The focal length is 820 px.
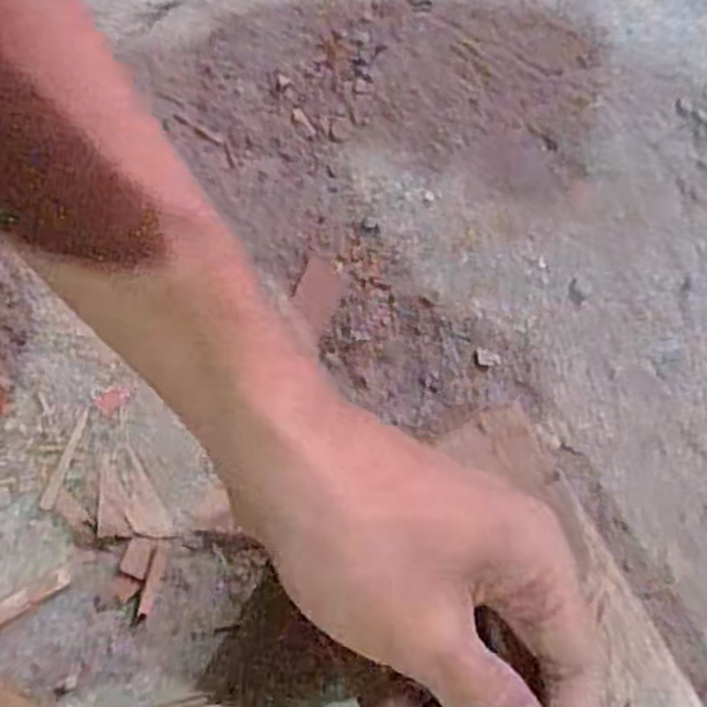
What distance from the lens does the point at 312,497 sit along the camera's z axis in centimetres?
21.5

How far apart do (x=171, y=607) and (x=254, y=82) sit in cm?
26.1

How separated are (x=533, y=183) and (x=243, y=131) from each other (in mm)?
149

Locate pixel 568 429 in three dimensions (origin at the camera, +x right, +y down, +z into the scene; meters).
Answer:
(0.101, 0.035, 0.386)

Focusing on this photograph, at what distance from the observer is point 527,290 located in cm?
39.6

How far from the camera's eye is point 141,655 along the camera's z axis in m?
0.37

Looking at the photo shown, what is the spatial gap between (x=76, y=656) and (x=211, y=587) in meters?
0.07

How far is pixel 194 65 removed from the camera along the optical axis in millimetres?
422

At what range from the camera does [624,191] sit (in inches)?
15.87

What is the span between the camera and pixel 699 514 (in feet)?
1.24

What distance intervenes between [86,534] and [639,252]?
0.29 m

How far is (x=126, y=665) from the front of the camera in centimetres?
37.0

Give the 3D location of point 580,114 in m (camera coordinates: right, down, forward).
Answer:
(0.113, -0.120, 0.409)

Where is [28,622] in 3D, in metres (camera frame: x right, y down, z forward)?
(-0.148, 0.122, 0.373)

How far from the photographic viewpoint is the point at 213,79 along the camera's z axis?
42.0 cm

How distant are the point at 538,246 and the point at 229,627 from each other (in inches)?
9.06

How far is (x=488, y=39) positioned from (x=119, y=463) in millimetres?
278

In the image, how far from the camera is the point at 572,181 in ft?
1.32
